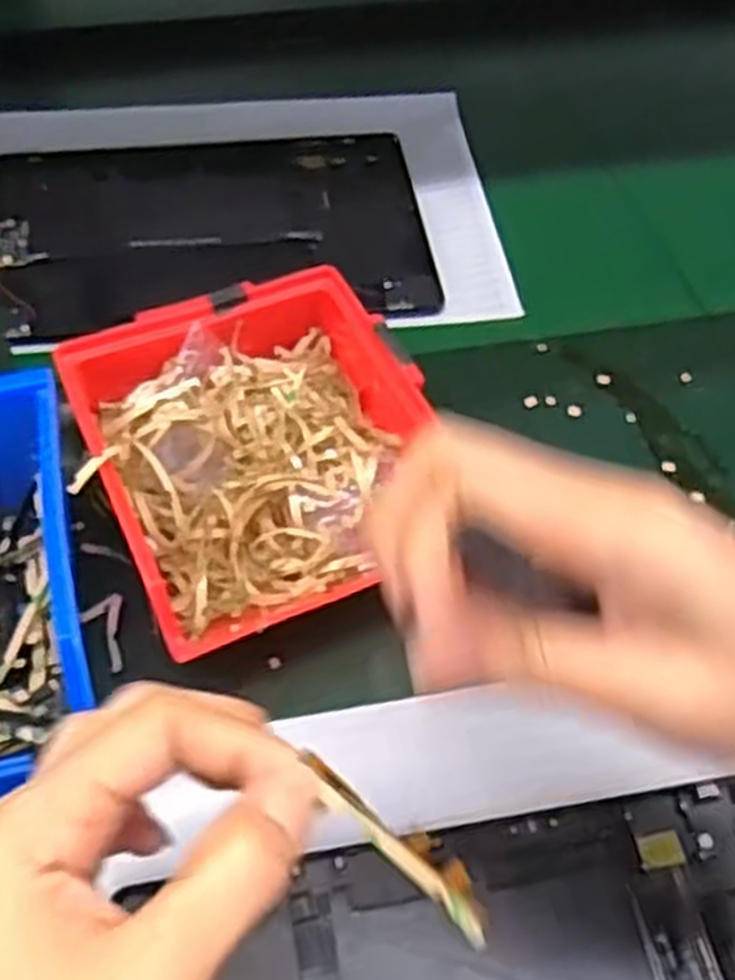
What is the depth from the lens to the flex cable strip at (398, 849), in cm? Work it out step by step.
Edges: (298, 750), (485, 931)
True size across the view ≈ 6.0 cm
Size in the image = √((485 − 298)² + (931 − 750)²) = 260 px
Focal length ≈ 980 px
Distance = focal length × true size ÷ size in the image = 980 × 6.0 ÷ 260 = 22.6 cm
